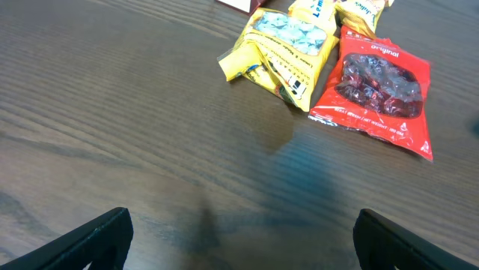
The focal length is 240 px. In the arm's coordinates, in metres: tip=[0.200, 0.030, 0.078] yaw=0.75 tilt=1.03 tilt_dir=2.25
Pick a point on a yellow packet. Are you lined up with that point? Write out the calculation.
Yellow packet: pixel (278, 55)
Spot straight below the gripper: (224, 251)
Error right in the picture ~ 0.039 m
Error up in the picture ~ 0.159 m
Picture right, in the arm's axes = (cos(yaw), sin(yaw)) = (cos(0.75), sin(0.75)) = (0.732, 0.682)
Picture up, in the arm's axes = (-sin(yaw), cos(yaw)) = (-0.682, 0.732)
Move = error right * picture right + error up * picture up = 0.039 * (0.732, 0.682) + 0.159 * (-0.682, 0.732) = (-0.080, 0.143) m
Goal = tip + move = (0.200, 0.030) + (-0.080, 0.143) = (0.120, 0.173) m
Length of the move = sqrt((-0.080)**2 + 0.143**2) = 0.164 m
Lined up (within 0.02 m)? 0.164 >= 0.02, so no
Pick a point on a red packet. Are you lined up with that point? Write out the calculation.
Red packet: pixel (371, 101)
Spot straight below the gripper: (224, 251)
Error right in the picture ~ 0.131 m
Error up in the picture ~ 0.127 m
Picture right, in the arm's axes = (cos(yaw), sin(yaw)) = (cos(0.75), sin(0.75)) = (0.732, 0.682)
Picture up, in the arm's axes = (-sin(yaw), cos(yaw)) = (-0.682, 0.732)
Move = error right * picture right + error up * picture up = 0.131 * (0.732, 0.682) + 0.127 * (-0.682, 0.732) = (0.009, 0.182) m
Goal = tip + move = (0.200, 0.030) + (0.009, 0.182) = (0.209, 0.212) m
Length of the move = sqrt(0.009**2 + 0.182**2) = 0.182 m
Lined up (within 0.02 m)? 0.182 >= 0.02, so no
